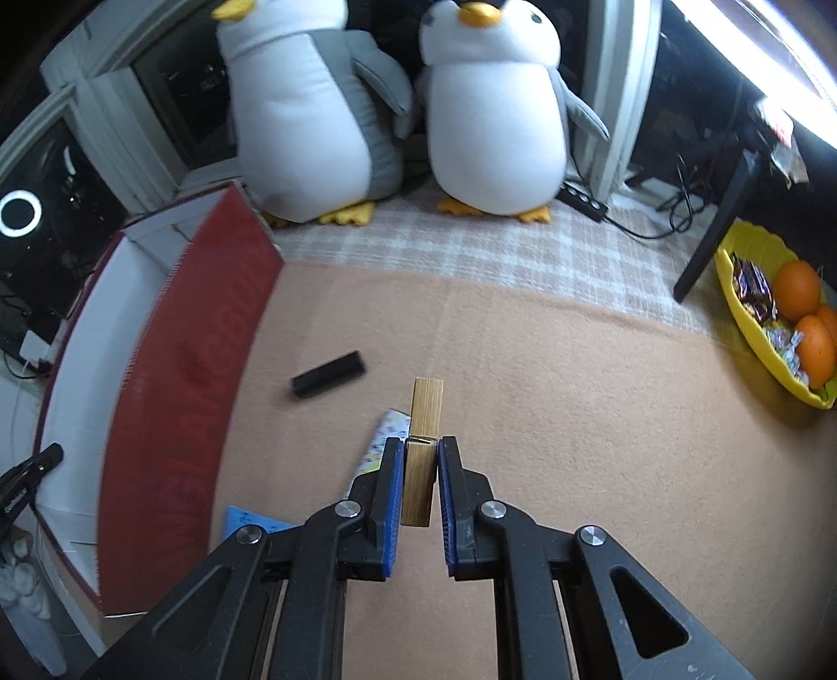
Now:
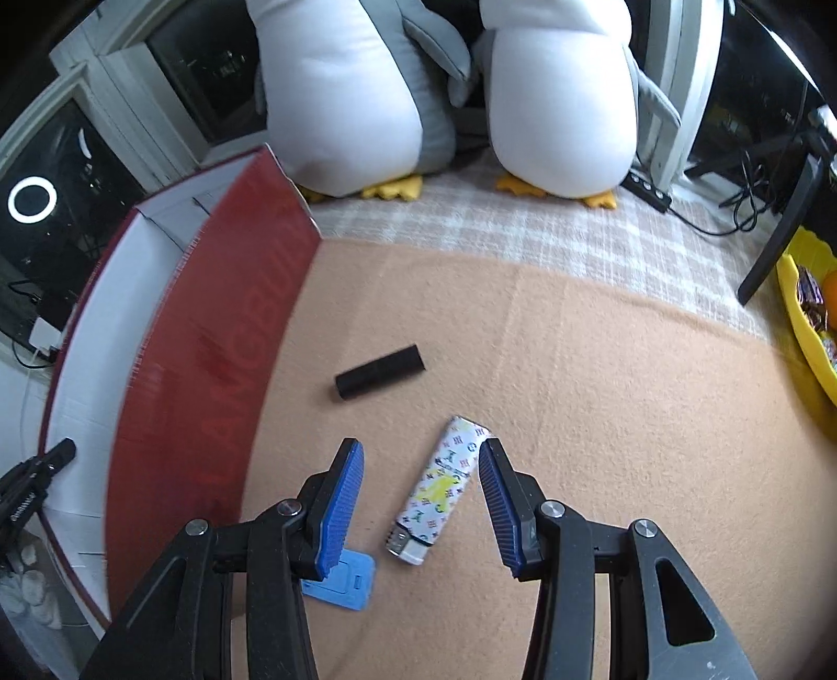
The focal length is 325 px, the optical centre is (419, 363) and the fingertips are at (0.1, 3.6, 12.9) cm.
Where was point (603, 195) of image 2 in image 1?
[536, 210]
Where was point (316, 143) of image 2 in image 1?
[278, 176]
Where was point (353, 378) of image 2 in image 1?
[307, 381]
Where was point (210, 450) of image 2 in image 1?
[187, 444]
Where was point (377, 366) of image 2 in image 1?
[327, 370]
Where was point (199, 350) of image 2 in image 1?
[179, 359]
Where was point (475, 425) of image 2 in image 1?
[406, 416]
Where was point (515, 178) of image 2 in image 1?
[454, 200]
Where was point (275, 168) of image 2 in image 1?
[243, 201]
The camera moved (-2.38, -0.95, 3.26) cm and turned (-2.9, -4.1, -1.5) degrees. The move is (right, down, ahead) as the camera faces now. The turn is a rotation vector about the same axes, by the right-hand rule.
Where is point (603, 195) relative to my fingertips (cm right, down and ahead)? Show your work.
In image 1: (536, 210)
Lens distortion: too large to triangulate
Depth ≈ 21.6 cm
Right of the camera ≈ 15.6 cm
Down from the camera ≈ -14.3 cm
Offset = (right, down, depth) − fingertips = (15.6, -14.3, 21.6) − (0.1, 3.6, 12.9) = (15.5, -17.9, 8.7) cm
Between the fingers? no
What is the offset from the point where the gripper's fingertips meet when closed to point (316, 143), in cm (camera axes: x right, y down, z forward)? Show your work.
In image 1: (278, 176)
Lens distortion: too large to triangulate
Depth ≈ 20.4 cm
Right of the camera ≈ -8.2 cm
Down from the camera ≈ -17.4 cm
Offset = (right, down, depth) − fingertips = (-8.2, -17.4, 20.4) − (0.1, 3.6, 12.9) = (-8.3, -21.0, 7.5) cm
Between the fingers? no
